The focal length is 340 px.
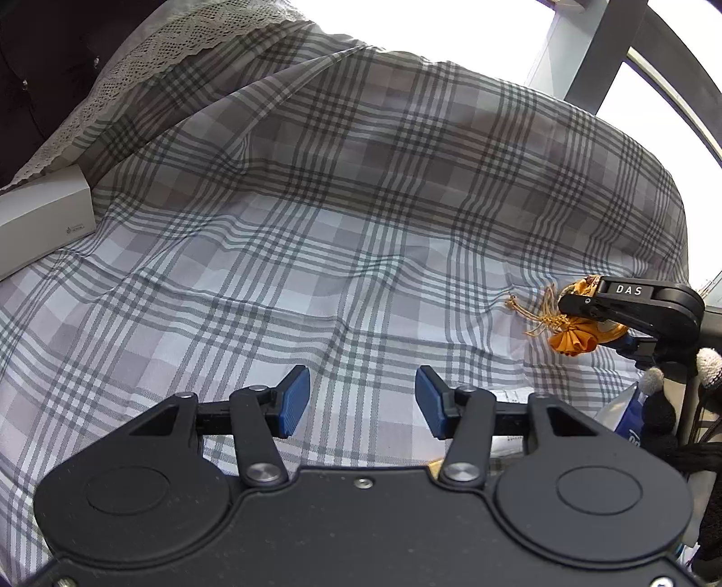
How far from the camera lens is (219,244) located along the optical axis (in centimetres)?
28.5

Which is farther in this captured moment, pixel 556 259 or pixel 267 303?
pixel 556 259

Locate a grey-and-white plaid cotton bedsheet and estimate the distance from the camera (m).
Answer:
[343, 235], 0.338 m

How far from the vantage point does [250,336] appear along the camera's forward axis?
0.778 feet

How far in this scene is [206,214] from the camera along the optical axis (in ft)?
1.02

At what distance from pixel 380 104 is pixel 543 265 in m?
0.28

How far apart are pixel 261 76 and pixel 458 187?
0.25 m

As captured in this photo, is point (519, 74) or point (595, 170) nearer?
point (595, 170)

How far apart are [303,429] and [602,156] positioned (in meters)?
0.45

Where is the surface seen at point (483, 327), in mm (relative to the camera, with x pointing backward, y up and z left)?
(-290, -29, -108)

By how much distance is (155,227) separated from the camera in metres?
0.28

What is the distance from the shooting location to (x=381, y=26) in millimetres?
362

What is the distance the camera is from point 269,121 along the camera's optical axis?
0.31 m

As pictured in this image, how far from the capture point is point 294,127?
32.6 centimetres

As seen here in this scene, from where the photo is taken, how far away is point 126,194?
0.965ft

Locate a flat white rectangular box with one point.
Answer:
(43, 217)

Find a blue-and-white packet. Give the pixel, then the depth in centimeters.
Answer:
[630,413], 19.8 centimeters

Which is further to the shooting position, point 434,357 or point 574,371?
point 574,371

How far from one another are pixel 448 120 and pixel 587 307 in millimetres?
234

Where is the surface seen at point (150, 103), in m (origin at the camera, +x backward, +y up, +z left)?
(-0.265, 0.206, 0.231)
